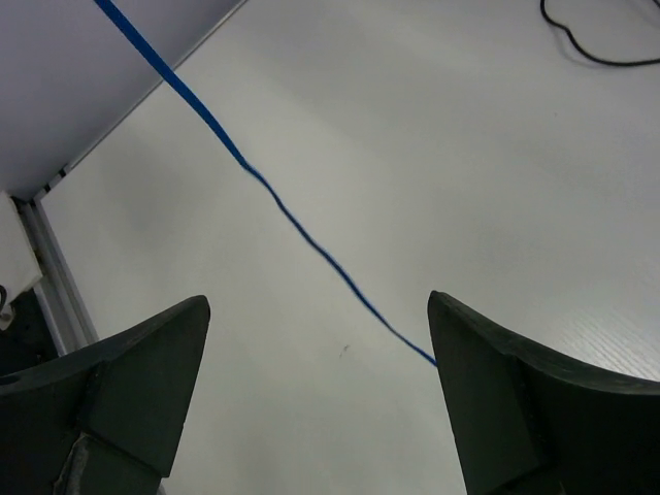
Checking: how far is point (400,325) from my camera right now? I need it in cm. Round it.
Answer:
31
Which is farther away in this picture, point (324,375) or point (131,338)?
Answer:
point (324,375)
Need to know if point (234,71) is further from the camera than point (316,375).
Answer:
Yes
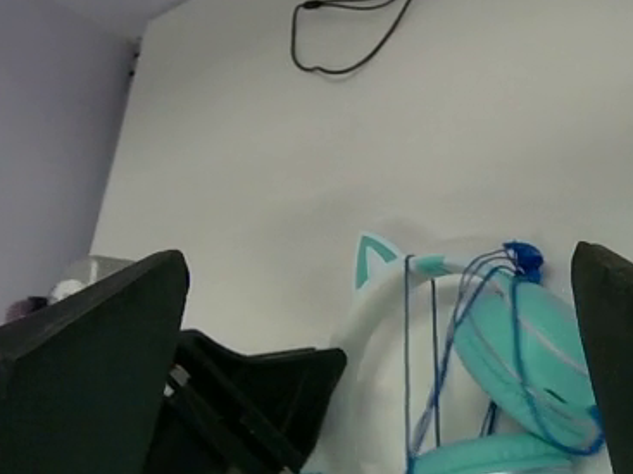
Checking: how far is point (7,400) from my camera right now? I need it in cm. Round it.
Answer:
9
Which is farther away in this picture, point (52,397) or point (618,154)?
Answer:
point (618,154)
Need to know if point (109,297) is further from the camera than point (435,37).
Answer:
No
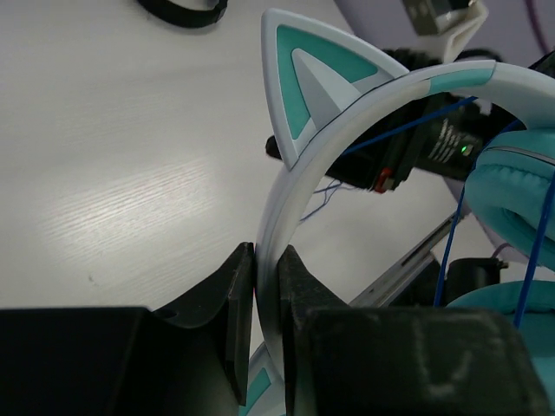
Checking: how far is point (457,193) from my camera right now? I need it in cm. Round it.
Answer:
72
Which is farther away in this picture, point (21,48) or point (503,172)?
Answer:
point (21,48)
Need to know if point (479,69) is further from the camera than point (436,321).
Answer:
Yes
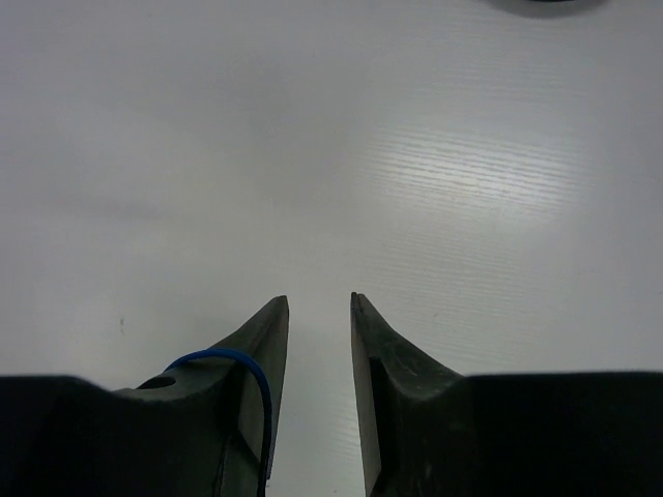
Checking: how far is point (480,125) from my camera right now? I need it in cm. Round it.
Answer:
30
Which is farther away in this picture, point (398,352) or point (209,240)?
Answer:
point (209,240)
